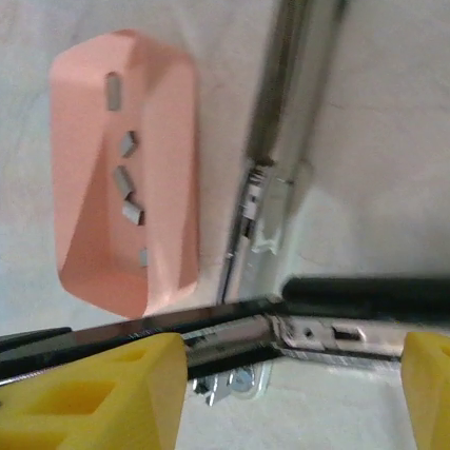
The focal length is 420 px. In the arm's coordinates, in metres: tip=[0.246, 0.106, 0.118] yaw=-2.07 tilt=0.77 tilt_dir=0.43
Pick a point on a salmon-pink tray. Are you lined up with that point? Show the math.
Salmon-pink tray: at (163, 81)
Going straight down, the gripper lands at: (418, 286)
Gap right in the picture: about -0.156 m
Gap up in the picture: about 0.102 m
Picture right, in the arm's axes = (cos(yaw), sin(yaw)) = (cos(-2.07), sin(-2.07)) = (-0.479, -0.878)
Picture up, in the arm's axes = (-sin(yaw), cos(yaw)) = (0.878, -0.479)
Move = gap right * picture right + gap up * picture up = -0.156 * (-0.479, -0.878) + 0.102 * (0.878, -0.479) = (0.164, 0.088) m
New position = tip + move = (0.246, 0.106) + (0.164, 0.088) = (0.410, 0.194) m
Length of the move = sqrt(0.164^2 + 0.088^2) = 0.186 m
Lined up (within 0.02 m)? 0.186 >= 0.02, so no
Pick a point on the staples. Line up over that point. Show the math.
Staples: at (126, 181)
Going straight down, the gripper lands at: (418, 286)
Gap right in the picture: about -0.244 m
Gap up in the picture: about 0.044 m
Picture right, in the arm's axes = (cos(yaw), sin(yaw)) = (cos(-2.07), sin(-2.07)) = (-0.479, -0.878)
Picture up, in the arm's axes = (-sin(yaw), cos(yaw)) = (0.878, -0.479)
Move = gap right * picture right + gap up * picture up = -0.244 * (-0.479, -0.878) + 0.044 * (0.878, -0.479) = (0.156, 0.193) m
New position = tip + move = (0.246, 0.106) + (0.156, 0.193) = (0.402, 0.299) m
Length of the move = sqrt(0.156^2 + 0.193^2) = 0.248 m
Lined up to begin with (within 0.02 m)? 0.248 >= 0.02, so no
